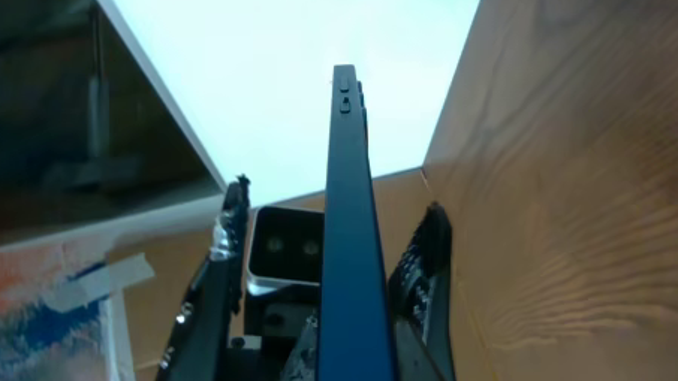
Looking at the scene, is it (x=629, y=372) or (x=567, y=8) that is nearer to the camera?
(x=567, y=8)

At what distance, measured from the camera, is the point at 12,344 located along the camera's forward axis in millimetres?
775

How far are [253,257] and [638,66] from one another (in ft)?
0.911

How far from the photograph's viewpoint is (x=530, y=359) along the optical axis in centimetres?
62.2

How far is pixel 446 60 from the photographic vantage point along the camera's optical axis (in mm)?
606

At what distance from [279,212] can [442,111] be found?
0.527m

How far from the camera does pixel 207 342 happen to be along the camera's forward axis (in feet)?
0.485

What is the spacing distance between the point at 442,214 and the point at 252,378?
0.101m

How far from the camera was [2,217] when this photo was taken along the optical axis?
0.787m

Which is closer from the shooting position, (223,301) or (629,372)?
(223,301)

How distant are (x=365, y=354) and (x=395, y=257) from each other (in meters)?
0.808

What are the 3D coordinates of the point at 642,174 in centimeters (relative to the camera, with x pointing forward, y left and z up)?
(33.6, -21.3, 1.2)

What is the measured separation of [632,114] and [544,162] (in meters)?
0.137

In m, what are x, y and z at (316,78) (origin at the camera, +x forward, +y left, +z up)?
(0.574, 0.026, 0.133)

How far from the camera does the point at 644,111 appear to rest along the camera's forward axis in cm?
32.0

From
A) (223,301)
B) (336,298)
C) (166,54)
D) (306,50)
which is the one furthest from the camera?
(306,50)

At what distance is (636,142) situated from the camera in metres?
0.335

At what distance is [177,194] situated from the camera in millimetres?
851

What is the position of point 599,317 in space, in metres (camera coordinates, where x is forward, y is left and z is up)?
(0.438, -0.237, -0.116)

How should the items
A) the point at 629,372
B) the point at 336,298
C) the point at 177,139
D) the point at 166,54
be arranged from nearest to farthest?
1. the point at 336,298
2. the point at 629,372
3. the point at 166,54
4. the point at 177,139

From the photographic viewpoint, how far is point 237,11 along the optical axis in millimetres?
448

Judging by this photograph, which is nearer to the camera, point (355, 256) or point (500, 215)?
point (355, 256)

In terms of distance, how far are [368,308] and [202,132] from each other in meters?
0.583
